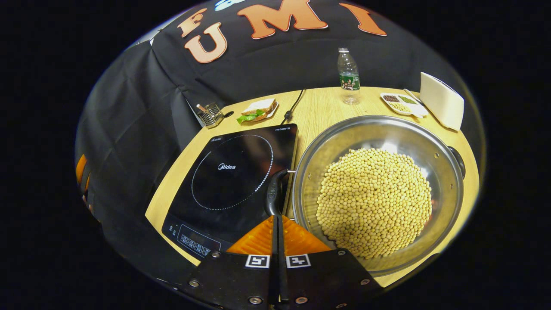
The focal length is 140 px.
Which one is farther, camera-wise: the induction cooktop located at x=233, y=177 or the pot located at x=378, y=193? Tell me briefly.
It's the induction cooktop.

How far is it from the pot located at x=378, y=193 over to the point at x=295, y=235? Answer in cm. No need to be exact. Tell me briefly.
Around 15 cm.

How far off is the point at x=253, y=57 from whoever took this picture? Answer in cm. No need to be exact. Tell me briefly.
I'd estimate 50 cm.

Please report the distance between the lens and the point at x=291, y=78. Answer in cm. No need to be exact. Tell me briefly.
That's 57 cm.

